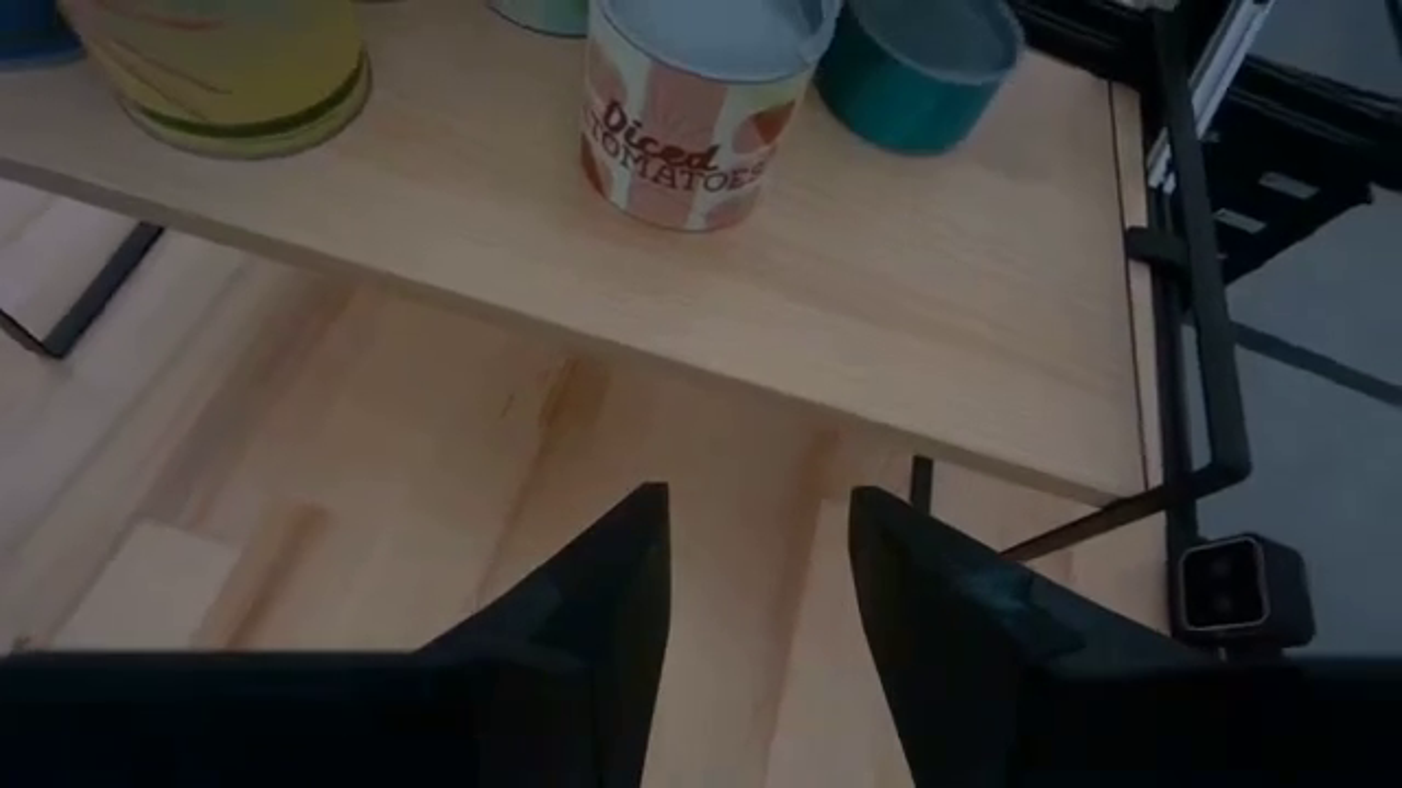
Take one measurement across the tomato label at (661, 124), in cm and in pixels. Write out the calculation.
Actual size ≈ 5.4 cm
Edges: (586, 100), (770, 159)
Size in pixels = sqrt((770 - 586)^2 + (159 - 100)^2) = 193 px
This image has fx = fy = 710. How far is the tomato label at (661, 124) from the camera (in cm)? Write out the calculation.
Distance = focal length * actual size / size in pixels = 710 * 5.4 / 193 = 19.9 cm
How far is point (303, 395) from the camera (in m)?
0.320
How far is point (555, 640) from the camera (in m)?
0.061
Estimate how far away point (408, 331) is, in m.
0.345
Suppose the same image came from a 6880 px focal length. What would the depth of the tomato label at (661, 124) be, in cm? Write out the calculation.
Distance = focal length * actual size / size in pixels = 6880 * 5.4 / 193 = 192.5 cm
